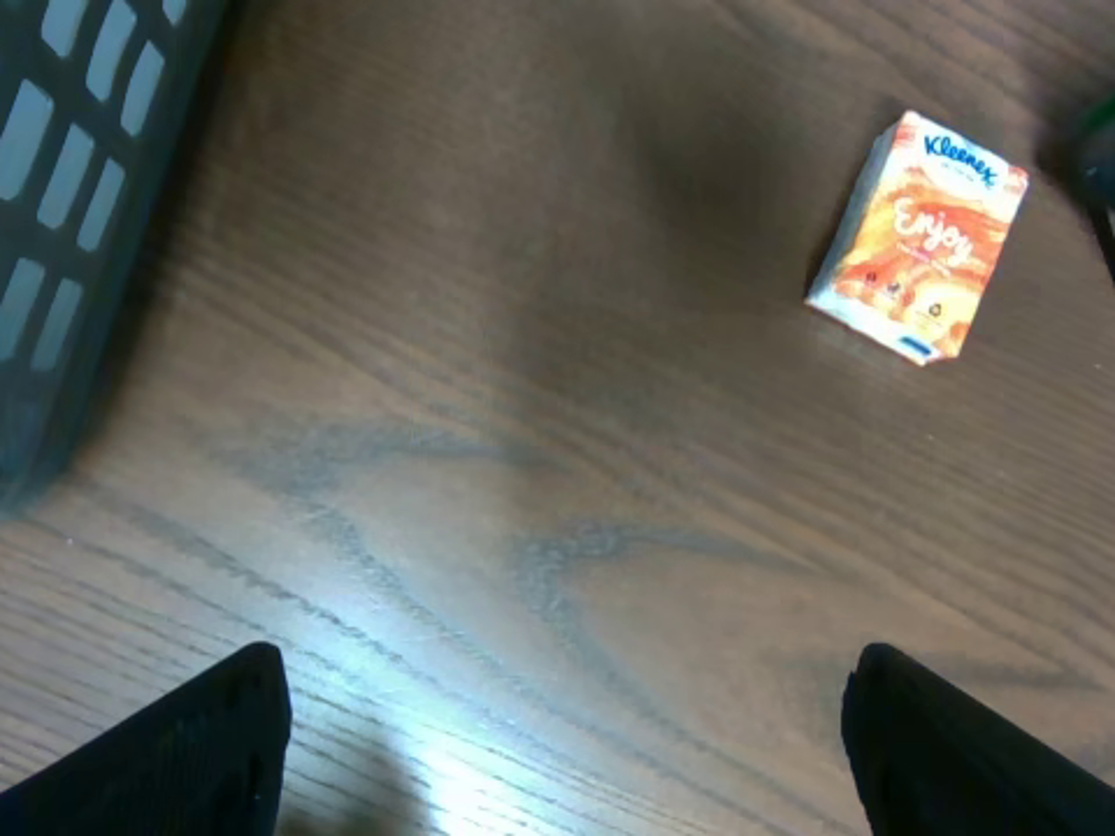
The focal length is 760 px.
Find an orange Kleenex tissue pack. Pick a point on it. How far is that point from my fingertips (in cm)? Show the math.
Where the fingertips would meet: pixel (555, 686), depth ≈ 9.5 cm
Orange Kleenex tissue pack: pixel (932, 210), depth ≈ 25.4 cm
Forward = object depth - fingertip depth = 25.4 - 9.5 = 15.9 cm
Right of the fingertips ≈ 12.6 cm
Down from the fingertips ≈ -10.5 cm
Straight-line distance = √(forward² + right² + down²) = √(15.9² + 12.6² + (-10.5)²) = 22.8 cm
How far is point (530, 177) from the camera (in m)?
0.275
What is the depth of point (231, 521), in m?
0.257
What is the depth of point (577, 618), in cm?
26.4
